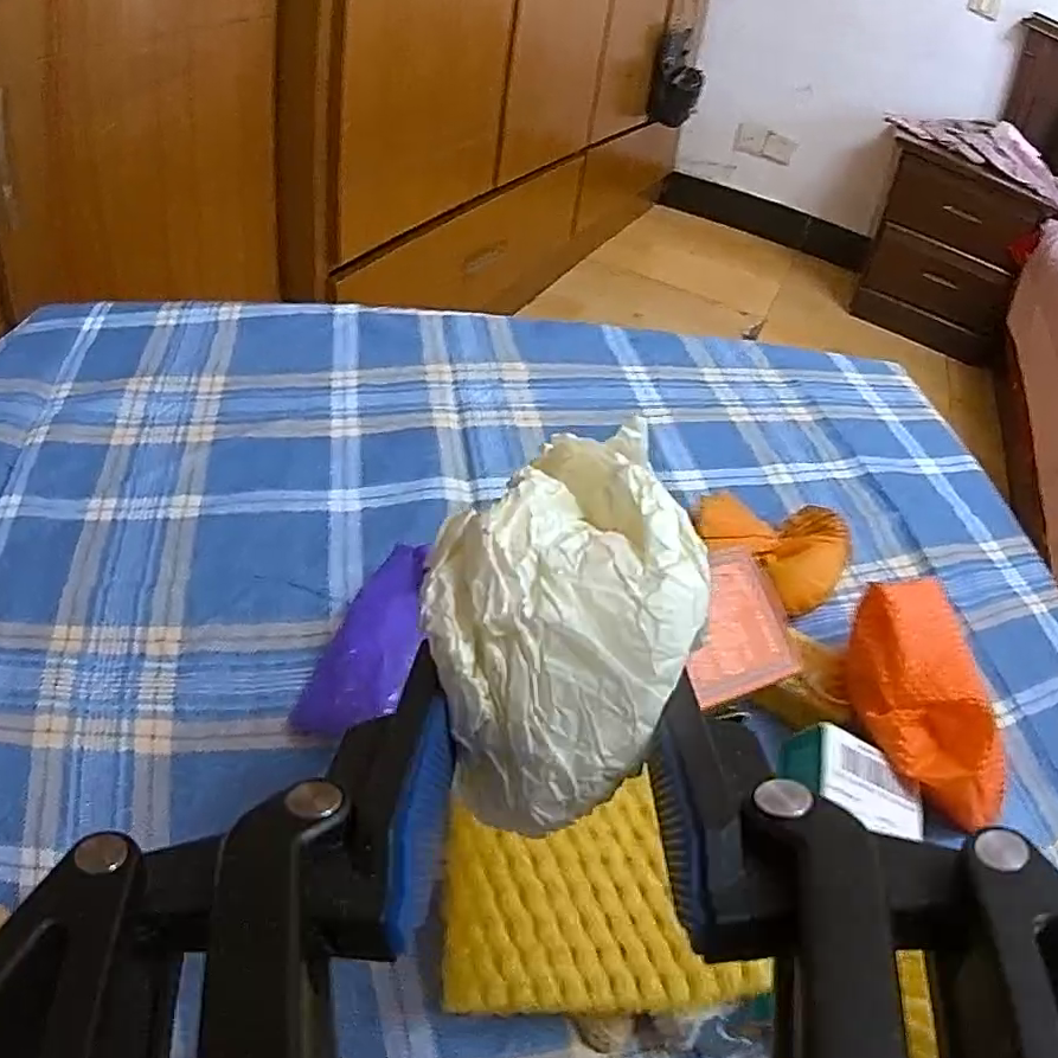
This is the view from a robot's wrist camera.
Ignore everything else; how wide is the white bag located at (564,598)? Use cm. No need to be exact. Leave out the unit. 4
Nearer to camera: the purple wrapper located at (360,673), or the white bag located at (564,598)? white bag
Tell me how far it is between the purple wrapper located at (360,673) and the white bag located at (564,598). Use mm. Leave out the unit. 131
